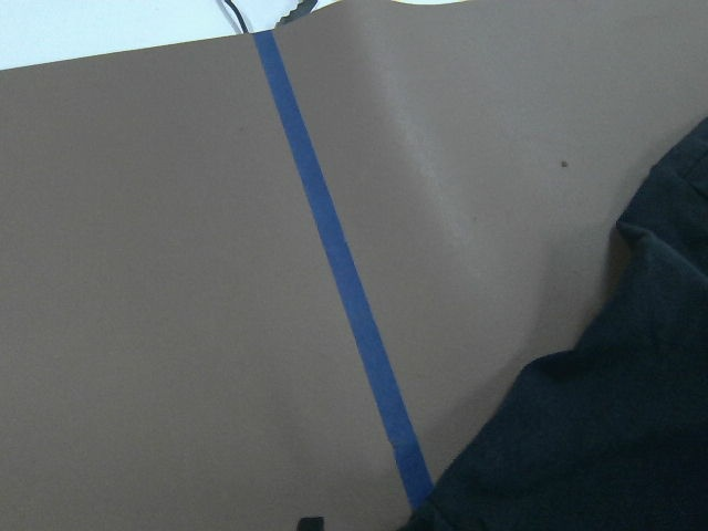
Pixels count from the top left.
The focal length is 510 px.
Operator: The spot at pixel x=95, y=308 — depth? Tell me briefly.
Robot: Relative to the camera, the spot at pixel x=95, y=308 sits at a depth of 0.199 m.
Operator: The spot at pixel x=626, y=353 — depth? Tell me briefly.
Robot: Relative to the camera, the spot at pixel x=626, y=353 sits at a depth of 0.202 m.
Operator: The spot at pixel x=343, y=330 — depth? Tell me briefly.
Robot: Relative to the camera, the spot at pixel x=343, y=330 sits at a depth of 0.205 m.
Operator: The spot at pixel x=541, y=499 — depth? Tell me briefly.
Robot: Relative to the camera, the spot at pixel x=541, y=499 sits at a depth of 0.183 m.
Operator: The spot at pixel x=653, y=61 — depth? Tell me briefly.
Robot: Relative to the camera, the spot at pixel x=653, y=61 sits at a depth of 0.288 m.
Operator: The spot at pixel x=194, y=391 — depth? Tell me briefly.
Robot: Relative to the camera, the spot at pixel x=194, y=391 sits at a depth of 0.190 m.
